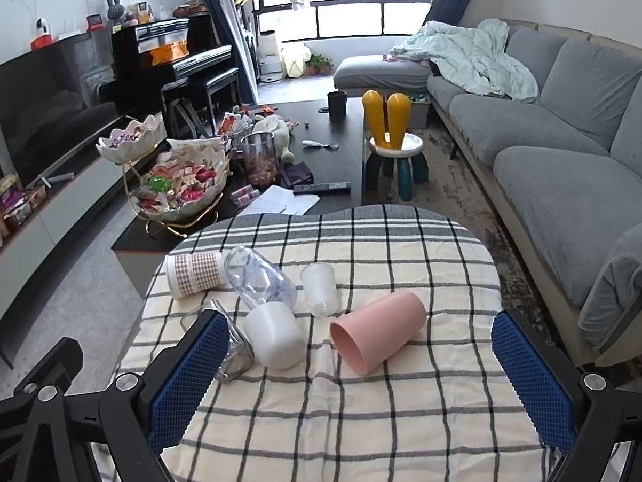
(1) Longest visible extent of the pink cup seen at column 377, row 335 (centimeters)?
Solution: 12.2 centimeters
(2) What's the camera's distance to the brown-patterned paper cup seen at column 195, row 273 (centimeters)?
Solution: 44.8 centimeters
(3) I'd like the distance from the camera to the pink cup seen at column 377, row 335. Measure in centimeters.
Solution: 34.8 centimeters
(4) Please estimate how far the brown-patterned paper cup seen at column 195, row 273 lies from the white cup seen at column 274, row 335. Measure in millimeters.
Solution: 184 millimeters
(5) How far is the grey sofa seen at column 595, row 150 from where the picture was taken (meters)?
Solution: 1.133 meters
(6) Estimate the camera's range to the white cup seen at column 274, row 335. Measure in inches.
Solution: 14.0 inches
